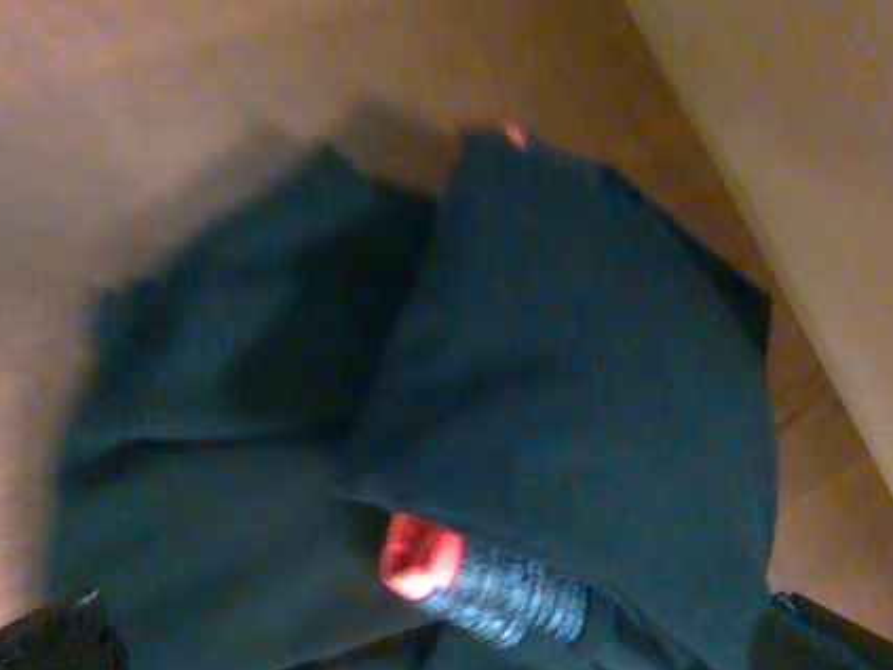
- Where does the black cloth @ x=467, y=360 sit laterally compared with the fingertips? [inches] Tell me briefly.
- 0.4in to the right.
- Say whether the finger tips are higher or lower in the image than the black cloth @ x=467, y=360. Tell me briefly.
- The finger tips are lower in the image.
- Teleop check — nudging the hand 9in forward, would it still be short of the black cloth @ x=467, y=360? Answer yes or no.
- No
